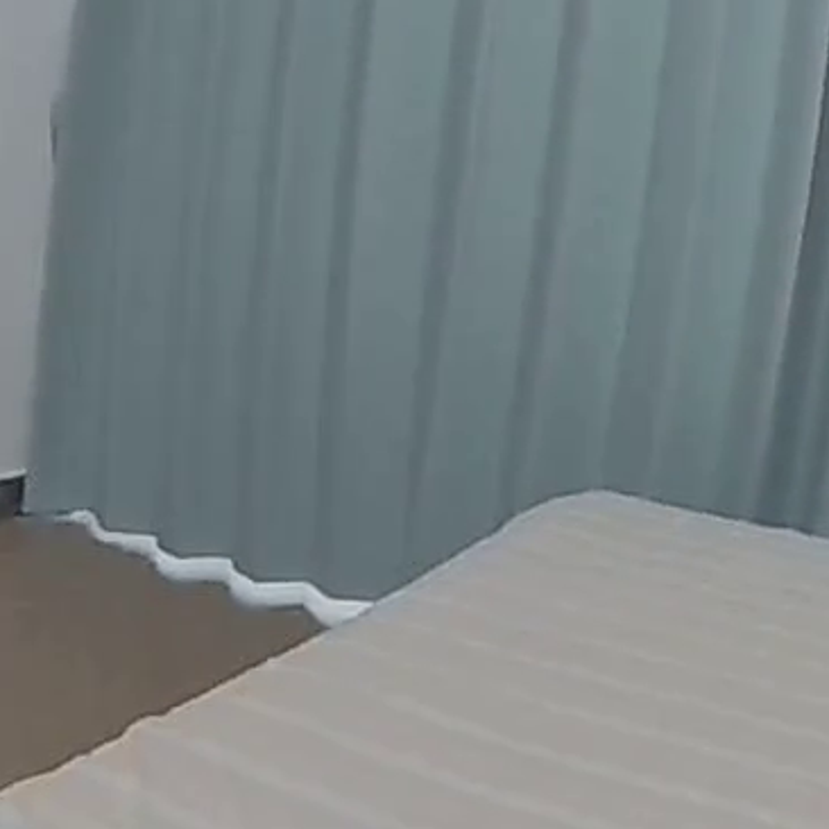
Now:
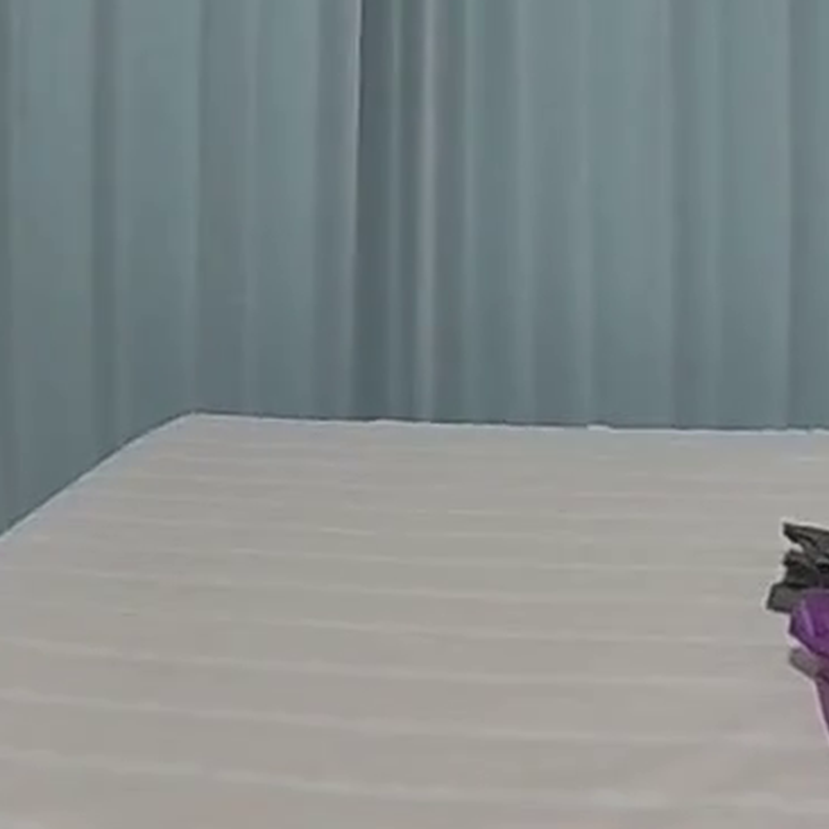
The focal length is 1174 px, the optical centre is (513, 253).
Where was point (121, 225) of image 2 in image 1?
[555, 289]
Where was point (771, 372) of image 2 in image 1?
out of view
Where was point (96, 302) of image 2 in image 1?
[520, 359]
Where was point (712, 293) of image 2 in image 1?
out of view
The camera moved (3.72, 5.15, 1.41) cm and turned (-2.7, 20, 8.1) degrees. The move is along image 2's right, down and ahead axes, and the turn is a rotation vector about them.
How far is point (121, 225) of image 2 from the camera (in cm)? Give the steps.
Same point in image 1: (555, 289)
Lens distortion: too large to triangulate
Estimated depth ~ 187.0 cm
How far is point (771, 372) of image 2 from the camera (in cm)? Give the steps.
Same point in image 1: out of view, so can't triangulate
Estimated depth ~ 183.8 cm
